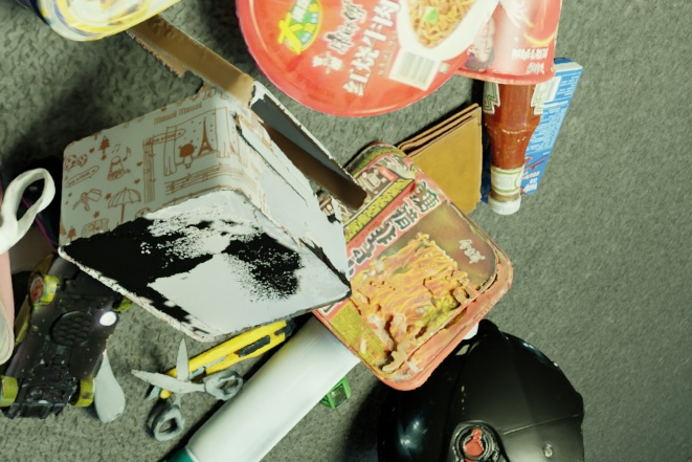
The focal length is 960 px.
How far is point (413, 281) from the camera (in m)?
0.85
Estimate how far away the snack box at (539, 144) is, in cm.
102.9
